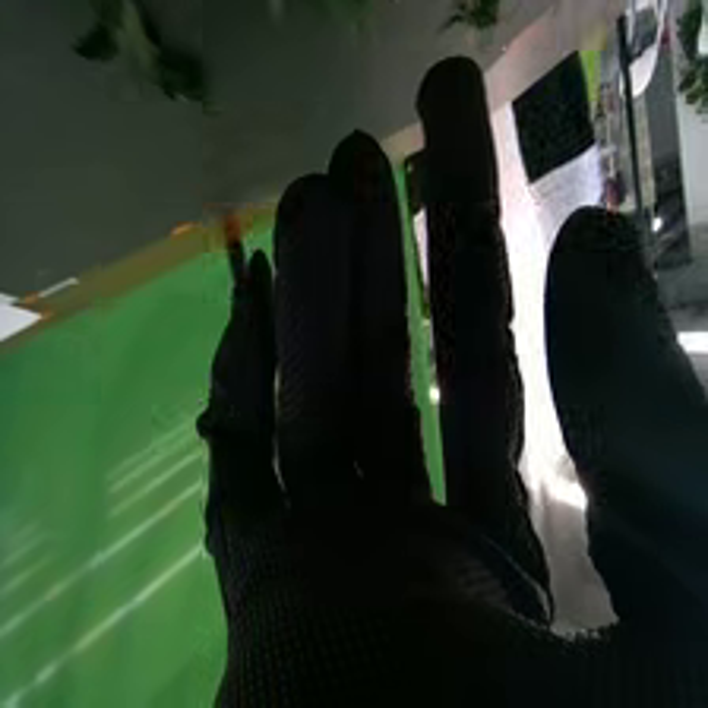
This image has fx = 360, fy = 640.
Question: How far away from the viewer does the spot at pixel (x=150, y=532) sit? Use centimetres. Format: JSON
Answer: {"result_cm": 115.4}

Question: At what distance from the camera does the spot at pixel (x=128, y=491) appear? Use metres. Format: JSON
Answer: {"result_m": 1.129}

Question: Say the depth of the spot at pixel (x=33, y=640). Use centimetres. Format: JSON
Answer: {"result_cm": 101.4}

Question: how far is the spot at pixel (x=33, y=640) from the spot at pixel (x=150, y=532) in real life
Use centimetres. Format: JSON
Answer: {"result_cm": 31.6}

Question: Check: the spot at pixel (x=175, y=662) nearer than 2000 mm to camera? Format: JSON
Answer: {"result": true}

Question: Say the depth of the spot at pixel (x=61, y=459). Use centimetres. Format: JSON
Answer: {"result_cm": 105.4}

